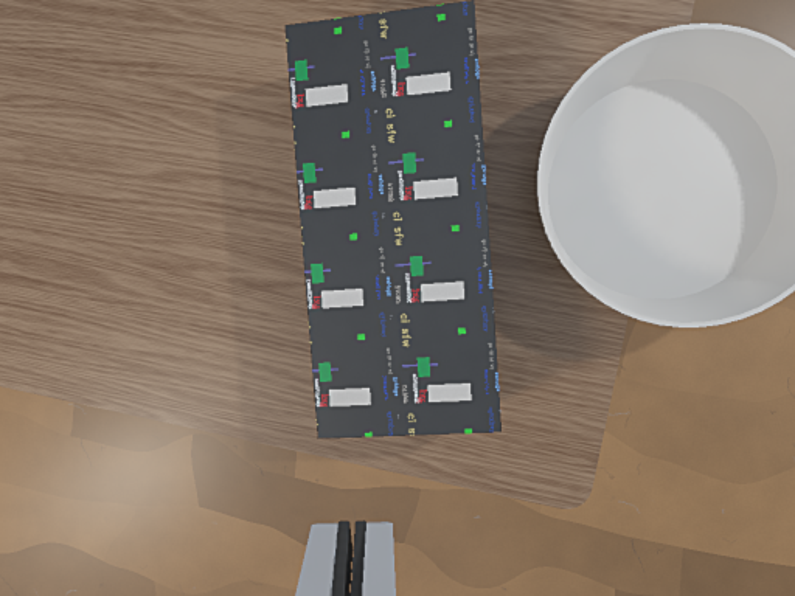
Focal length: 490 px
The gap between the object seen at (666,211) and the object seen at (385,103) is 2.5 centimetres.
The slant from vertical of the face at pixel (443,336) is 90 degrees.
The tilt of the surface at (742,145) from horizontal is 0 degrees.
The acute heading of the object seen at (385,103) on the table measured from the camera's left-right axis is 86 degrees.
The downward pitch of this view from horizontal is 83 degrees.
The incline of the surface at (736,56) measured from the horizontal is 76 degrees.
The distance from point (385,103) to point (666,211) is 16.4 centimetres.
